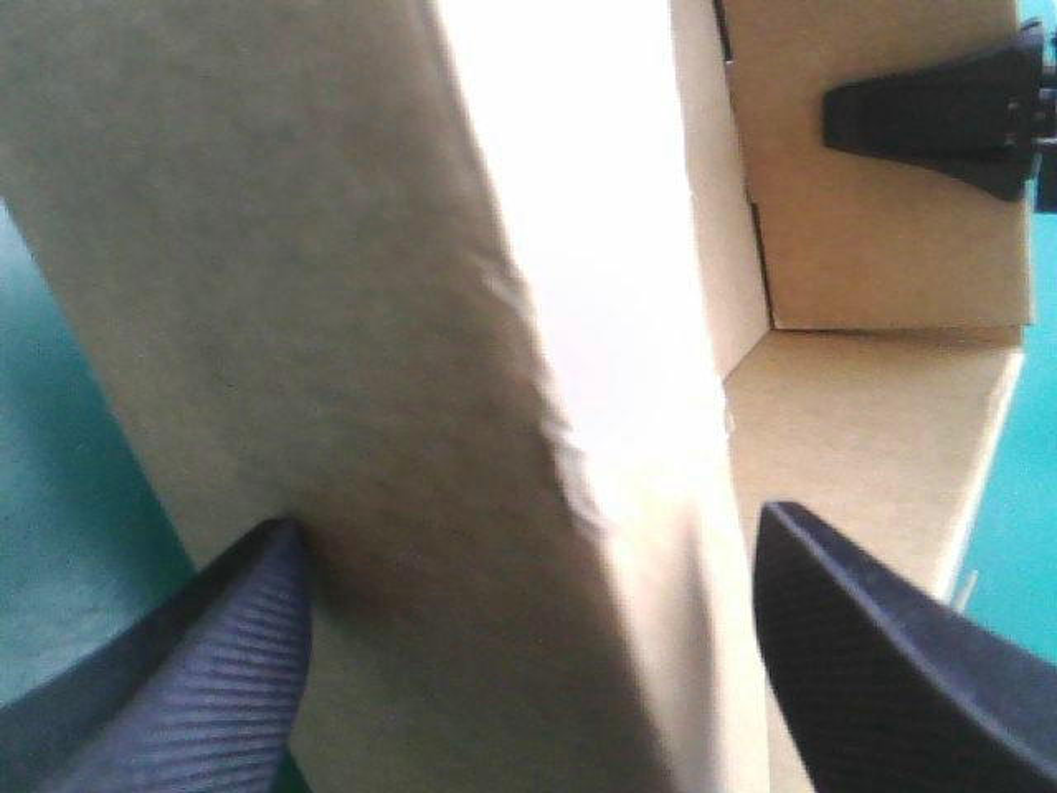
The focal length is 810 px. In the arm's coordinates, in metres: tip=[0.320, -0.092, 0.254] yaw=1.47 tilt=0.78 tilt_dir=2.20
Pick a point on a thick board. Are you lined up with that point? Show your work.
Thick board: at (413, 331)
Going straight down, the gripper lands at: (532, 570)
Error right in the picture ≈ -0.030 m
Error up in the picture ≈ 0.031 m
Picture right, in the arm's axes = (cos(yaw), sin(yaw)) = (cos(1.47), sin(1.47)) = (0.101, 0.995)
Picture up, in the arm's axes = (-sin(yaw), cos(yaw)) = (-0.995, 0.101)
Move = error right * picture right + error up * picture up = -0.030 * (0.101, 0.995) + 0.031 * (-0.995, 0.101) = (-0.034, -0.027) m
Goal = tip + move = (0.320, -0.092) + (-0.034, -0.027) = (0.286, -0.119) m
Length of the move = sqrt((-0.034)^2 + (-0.027)^2) = 0.043 m
Lined up (within 0.02 m)? 0.043 >= 0.02, so no
